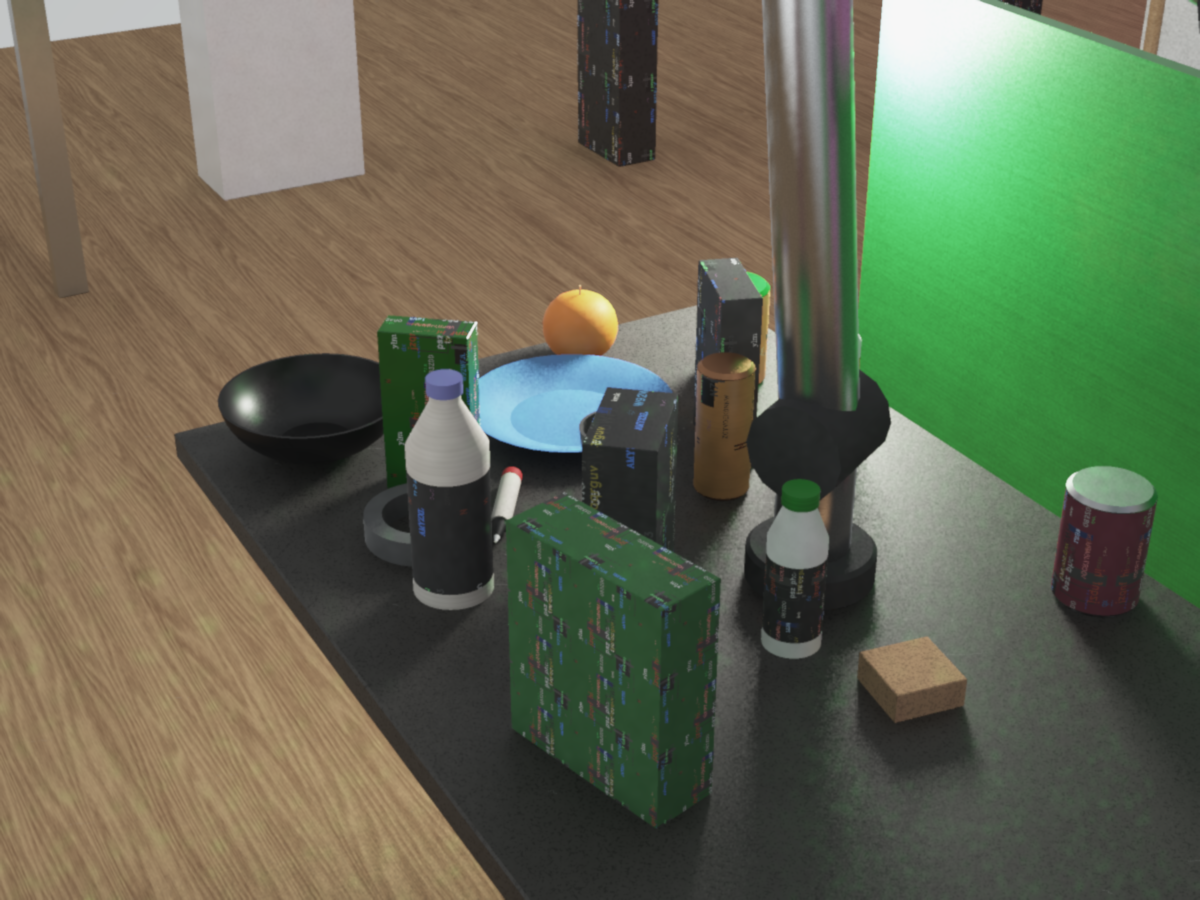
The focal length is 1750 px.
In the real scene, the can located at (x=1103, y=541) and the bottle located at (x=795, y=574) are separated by 0.3 meters, point to point.
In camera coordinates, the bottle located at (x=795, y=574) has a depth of 1.4 meters.
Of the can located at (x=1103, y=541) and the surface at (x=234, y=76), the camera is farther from the surface at (x=234, y=76).
